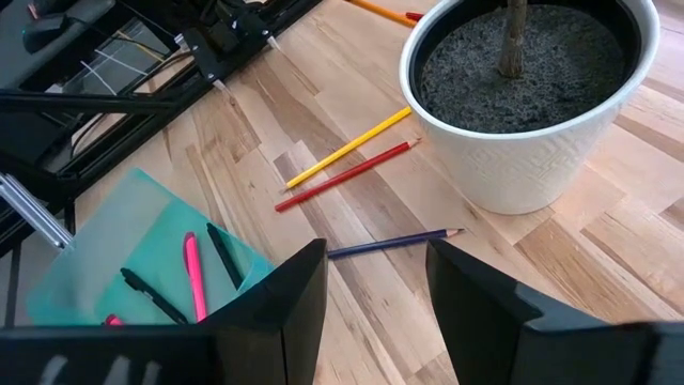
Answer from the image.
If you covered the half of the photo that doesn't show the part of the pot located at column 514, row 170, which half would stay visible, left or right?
Right

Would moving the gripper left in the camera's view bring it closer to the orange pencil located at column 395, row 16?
No

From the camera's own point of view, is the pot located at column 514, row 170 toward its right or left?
Right

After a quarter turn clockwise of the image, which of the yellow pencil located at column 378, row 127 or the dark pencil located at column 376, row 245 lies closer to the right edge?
The yellow pencil

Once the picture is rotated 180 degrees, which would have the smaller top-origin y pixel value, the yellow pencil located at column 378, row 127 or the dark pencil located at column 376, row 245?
The dark pencil

